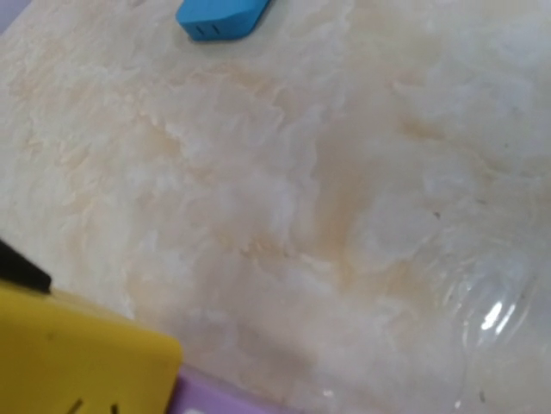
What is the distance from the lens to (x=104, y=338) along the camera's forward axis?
0.305 ft

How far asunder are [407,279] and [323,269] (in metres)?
0.029

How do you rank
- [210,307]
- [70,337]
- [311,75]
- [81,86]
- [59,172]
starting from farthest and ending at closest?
1. [81,86]
2. [59,172]
3. [311,75]
4. [210,307]
5. [70,337]

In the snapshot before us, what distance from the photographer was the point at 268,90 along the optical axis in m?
0.203

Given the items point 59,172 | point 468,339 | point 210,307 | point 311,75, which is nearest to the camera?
point 468,339

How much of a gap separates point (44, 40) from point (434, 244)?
41.9 centimetres

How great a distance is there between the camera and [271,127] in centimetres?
19.1

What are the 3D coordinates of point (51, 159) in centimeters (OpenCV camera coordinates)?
(-14.6, -3.2, 27.2)

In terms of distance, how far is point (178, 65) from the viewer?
9.81 inches

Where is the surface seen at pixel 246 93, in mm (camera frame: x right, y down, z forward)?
(-12, -55, 209)

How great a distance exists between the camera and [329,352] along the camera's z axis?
0.135 meters

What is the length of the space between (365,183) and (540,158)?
6.1cm

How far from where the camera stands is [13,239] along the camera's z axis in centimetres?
25.2

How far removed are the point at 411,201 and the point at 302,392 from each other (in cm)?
7.3

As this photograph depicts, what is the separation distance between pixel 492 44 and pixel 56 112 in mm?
284

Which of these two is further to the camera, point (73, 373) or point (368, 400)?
point (368, 400)

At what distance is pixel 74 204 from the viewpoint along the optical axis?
23.5 cm

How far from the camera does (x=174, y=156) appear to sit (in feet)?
0.697

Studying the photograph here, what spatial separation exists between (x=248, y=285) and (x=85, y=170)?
141mm

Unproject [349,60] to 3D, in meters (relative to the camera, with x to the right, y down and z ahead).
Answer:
(0.035, -0.065, 0.188)

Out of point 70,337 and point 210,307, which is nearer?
point 70,337

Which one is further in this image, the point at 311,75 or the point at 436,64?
the point at 311,75

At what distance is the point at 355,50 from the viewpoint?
0.190m
